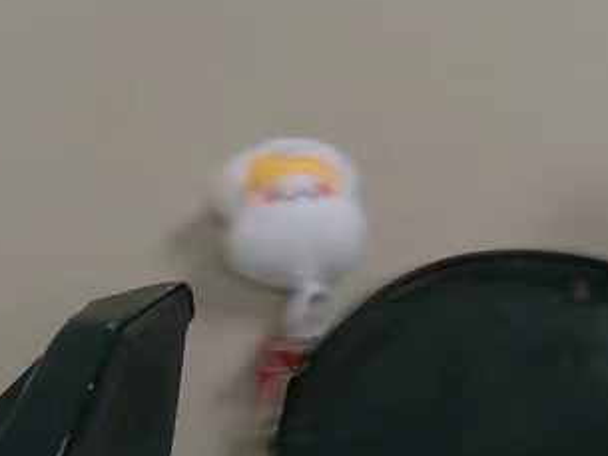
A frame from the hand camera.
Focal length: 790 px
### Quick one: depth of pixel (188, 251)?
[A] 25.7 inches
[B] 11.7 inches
[B] 11.7 inches

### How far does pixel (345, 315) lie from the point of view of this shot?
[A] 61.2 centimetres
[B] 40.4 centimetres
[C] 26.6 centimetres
[C] 26.6 centimetres

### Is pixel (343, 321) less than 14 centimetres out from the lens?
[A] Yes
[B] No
[B] No

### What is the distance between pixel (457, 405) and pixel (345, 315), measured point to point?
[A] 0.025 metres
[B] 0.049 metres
[B] 0.049 metres

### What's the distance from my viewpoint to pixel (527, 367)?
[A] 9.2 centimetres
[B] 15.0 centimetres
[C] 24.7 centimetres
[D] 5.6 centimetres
[C] 24.7 centimetres

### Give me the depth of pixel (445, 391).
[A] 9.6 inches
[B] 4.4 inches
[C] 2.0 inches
[A] 9.6 inches

